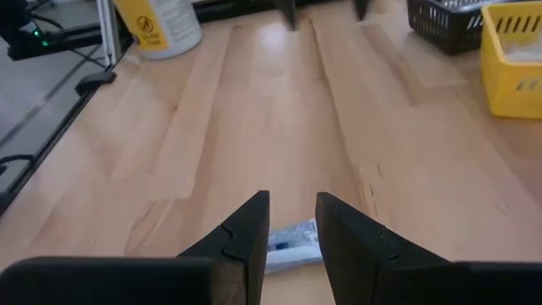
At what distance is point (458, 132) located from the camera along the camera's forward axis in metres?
0.240

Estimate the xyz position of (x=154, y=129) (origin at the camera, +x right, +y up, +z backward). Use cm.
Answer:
(-13.2, 2.6, -32.2)

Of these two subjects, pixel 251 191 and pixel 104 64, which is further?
pixel 104 64

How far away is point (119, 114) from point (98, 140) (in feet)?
0.157

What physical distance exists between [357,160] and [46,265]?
0.228 metres

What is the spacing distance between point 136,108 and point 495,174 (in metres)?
0.378

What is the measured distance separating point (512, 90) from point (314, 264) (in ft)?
0.663

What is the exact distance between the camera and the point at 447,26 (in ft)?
0.990

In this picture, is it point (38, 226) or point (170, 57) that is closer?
point (38, 226)

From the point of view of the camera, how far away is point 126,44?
51.3 centimetres

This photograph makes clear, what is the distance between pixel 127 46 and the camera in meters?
0.517

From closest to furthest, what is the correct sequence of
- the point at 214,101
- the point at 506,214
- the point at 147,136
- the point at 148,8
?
the point at 506,214 < the point at 147,136 < the point at 214,101 < the point at 148,8

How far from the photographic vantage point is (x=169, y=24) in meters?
0.418

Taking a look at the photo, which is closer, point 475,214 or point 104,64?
point 475,214

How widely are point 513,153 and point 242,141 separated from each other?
22.5cm

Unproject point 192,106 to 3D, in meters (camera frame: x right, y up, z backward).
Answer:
(-0.094, 0.055, -0.340)

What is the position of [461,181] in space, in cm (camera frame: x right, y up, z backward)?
(14.0, -2.2, -20.7)

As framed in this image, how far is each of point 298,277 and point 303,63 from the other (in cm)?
27.1

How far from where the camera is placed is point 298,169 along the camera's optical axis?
0.243 metres

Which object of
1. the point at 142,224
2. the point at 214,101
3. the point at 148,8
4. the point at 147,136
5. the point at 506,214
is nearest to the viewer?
the point at 506,214

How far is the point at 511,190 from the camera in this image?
0.196 m

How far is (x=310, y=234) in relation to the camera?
0.187 m

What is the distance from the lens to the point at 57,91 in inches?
17.47
